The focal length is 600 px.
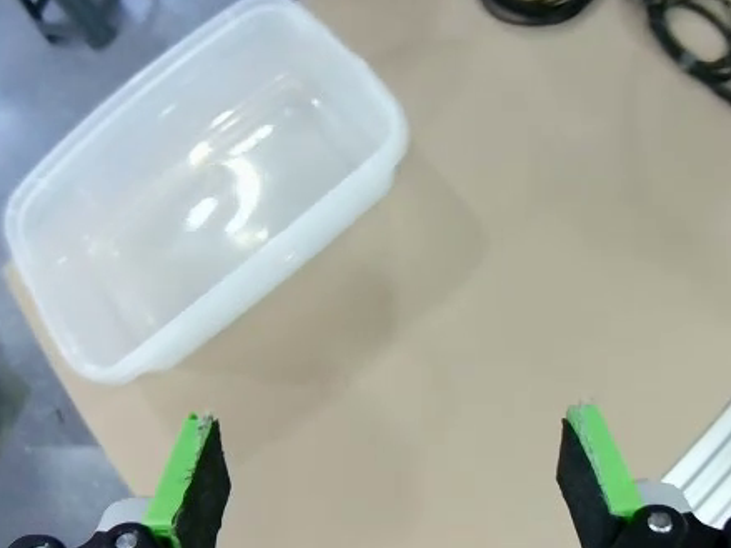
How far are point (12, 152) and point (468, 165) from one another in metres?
1.742

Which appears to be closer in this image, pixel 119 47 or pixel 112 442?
pixel 112 442

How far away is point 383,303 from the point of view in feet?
1.742

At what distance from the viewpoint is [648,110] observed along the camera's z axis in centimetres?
53.9

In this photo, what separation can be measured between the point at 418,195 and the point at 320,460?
253 mm

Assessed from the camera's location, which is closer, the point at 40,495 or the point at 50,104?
the point at 40,495

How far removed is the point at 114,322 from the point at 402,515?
31.6 centimetres

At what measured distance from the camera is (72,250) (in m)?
0.527

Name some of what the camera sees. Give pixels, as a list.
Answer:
- clear tub (362, 92)

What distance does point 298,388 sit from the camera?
0.524 metres

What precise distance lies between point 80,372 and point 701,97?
63.0cm

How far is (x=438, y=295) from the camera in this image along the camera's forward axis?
1.725ft

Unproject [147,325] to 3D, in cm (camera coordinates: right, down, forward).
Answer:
(-20.7, 4.9, 54.6)

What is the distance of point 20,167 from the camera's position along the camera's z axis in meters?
1.702

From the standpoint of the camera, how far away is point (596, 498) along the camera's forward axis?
0.108 metres

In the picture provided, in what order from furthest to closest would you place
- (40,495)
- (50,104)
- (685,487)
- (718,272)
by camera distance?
1. (50,104)
2. (40,495)
3. (685,487)
4. (718,272)

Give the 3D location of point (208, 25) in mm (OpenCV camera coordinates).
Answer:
(-141, -220, 496)

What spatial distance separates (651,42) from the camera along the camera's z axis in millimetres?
555
